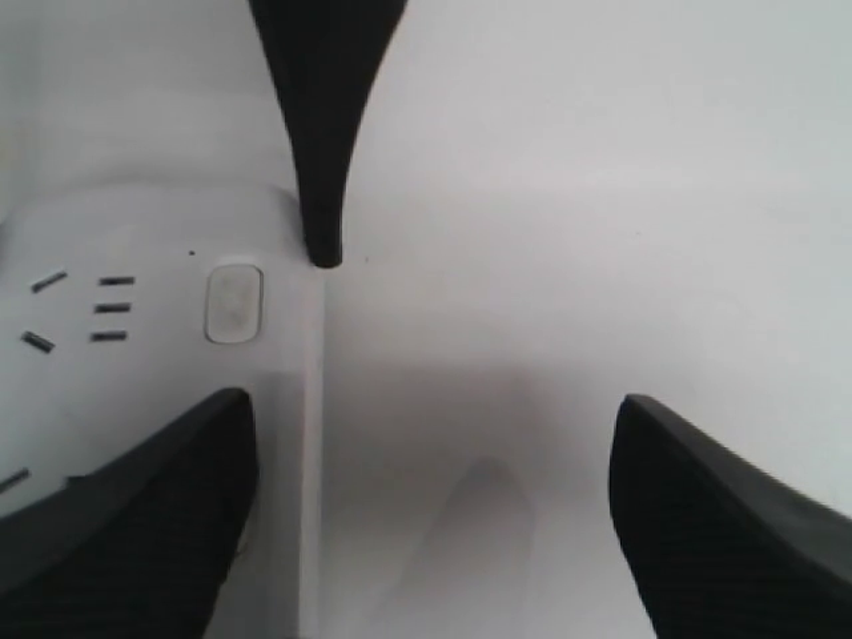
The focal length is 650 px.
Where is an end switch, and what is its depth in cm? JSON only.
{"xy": [233, 304], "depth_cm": 12.9}
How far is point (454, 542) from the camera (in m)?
0.137
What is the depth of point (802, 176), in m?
0.167
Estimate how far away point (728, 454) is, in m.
0.095
